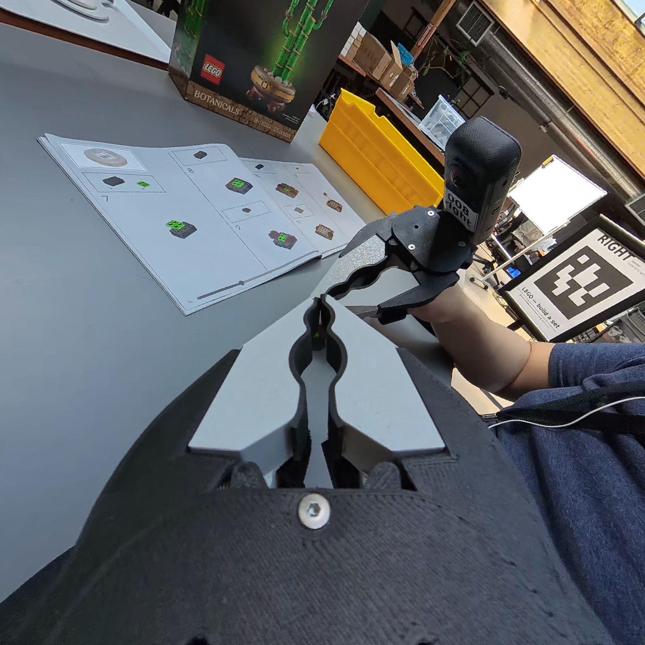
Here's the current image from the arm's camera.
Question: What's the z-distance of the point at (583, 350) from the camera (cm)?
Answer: around 35.4 cm

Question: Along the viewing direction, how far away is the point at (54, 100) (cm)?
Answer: around 23.2 cm

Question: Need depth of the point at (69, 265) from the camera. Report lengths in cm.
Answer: around 16.9 cm

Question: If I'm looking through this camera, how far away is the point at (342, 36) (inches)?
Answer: around 15.1 in

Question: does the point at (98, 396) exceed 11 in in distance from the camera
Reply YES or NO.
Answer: NO

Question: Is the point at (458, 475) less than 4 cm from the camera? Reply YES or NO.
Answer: NO

